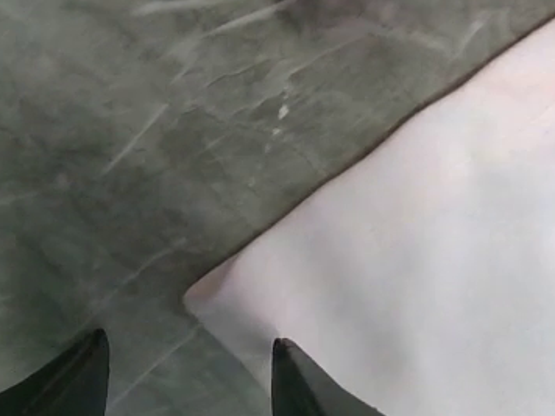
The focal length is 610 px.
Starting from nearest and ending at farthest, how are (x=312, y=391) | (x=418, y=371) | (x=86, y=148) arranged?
(x=312, y=391), (x=86, y=148), (x=418, y=371)

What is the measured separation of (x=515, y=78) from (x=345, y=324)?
7.7 centimetres

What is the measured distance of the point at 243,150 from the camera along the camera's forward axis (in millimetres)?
143

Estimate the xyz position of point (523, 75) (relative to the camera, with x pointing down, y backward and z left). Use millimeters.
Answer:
(-33, -165, -61)

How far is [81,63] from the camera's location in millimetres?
124

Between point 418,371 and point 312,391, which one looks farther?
point 418,371

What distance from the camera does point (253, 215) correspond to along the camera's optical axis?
15.0 cm

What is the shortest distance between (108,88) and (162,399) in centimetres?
8.2

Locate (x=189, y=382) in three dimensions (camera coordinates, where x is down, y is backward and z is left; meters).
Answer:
(0.047, -0.159, 0.024)

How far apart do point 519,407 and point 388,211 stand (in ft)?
0.325

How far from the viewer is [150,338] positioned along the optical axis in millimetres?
150

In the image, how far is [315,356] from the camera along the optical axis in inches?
6.74

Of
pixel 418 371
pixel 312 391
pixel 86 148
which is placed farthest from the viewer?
pixel 418 371

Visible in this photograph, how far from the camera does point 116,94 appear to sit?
5.05 inches

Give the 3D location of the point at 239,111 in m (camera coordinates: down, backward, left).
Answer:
(-0.021, -0.140, 0.009)

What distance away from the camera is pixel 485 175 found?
172 mm

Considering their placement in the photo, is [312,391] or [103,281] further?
[103,281]

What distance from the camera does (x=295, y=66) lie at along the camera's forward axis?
0.464ft

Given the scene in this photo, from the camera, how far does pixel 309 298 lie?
16.4 centimetres

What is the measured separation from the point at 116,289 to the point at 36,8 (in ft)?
0.207

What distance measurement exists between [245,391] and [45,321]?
60mm

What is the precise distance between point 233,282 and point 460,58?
0.254ft
